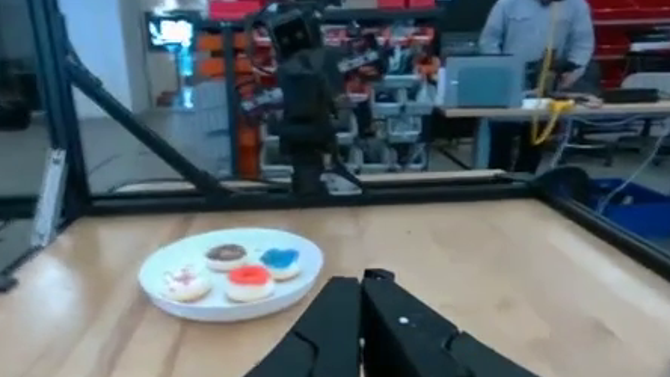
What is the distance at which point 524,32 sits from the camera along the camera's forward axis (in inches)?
91.66

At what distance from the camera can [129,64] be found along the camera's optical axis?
4.169 m

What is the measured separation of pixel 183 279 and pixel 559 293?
36.9 centimetres

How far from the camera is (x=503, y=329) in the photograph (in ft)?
1.385

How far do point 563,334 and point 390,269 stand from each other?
17.5 cm

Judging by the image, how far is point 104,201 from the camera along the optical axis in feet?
2.268

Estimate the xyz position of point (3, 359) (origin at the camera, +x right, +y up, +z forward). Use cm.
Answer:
(-26.1, -13.5, 36.1)

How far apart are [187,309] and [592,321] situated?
0.359m

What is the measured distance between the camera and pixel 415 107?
2.292 m

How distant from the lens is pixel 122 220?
25.32 inches

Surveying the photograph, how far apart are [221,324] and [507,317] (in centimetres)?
25.6

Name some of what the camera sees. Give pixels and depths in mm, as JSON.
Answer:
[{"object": "white plate", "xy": [160, 293], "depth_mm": 445}]

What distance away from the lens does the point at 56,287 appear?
0.465m

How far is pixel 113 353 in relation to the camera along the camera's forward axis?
1.228 feet

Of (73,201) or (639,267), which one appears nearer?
(639,267)

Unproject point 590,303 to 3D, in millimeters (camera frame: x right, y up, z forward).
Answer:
(240, -109, 466)

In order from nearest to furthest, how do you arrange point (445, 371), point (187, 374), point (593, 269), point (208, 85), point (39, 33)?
point (445, 371) < point (187, 374) < point (593, 269) < point (39, 33) < point (208, 85)

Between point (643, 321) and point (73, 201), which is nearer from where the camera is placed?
point (643, 321)
